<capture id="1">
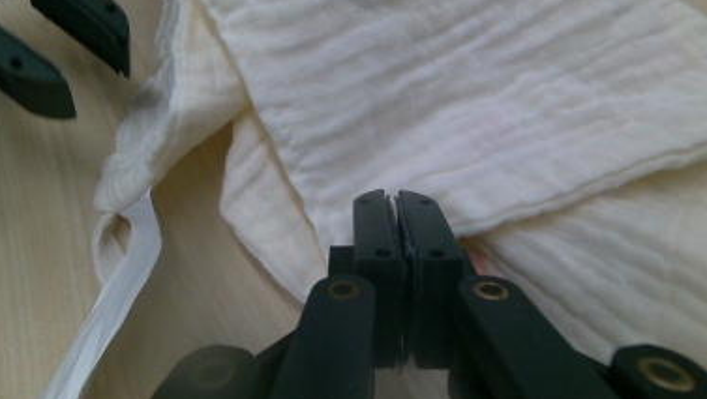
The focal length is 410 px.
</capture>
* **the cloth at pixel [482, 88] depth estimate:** 11.6 cm
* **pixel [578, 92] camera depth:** 10.3 cm
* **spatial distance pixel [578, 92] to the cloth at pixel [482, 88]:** 2.4 cm
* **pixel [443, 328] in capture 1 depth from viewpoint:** 7.3 cm
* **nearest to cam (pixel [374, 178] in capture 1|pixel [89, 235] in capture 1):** pixel [374, 178] in capture 1
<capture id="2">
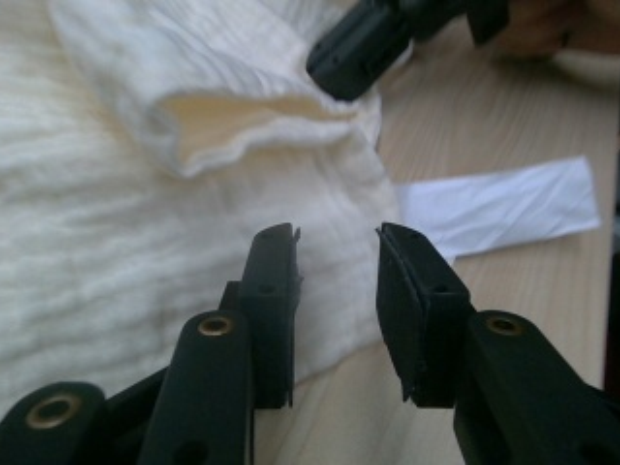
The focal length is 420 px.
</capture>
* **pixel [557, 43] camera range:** 22.4 cm
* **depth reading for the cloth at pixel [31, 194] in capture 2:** 10.6 cm
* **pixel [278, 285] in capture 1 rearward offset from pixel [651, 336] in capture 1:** 2.8 cm
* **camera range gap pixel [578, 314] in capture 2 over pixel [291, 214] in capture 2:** 4.5 cm
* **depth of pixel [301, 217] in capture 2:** 11.8 cm
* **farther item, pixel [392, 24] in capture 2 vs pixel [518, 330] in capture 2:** pixel [392, 24] in capture 2
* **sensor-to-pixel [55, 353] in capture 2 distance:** 10.2 cm
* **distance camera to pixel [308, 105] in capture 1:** 12.2 cm
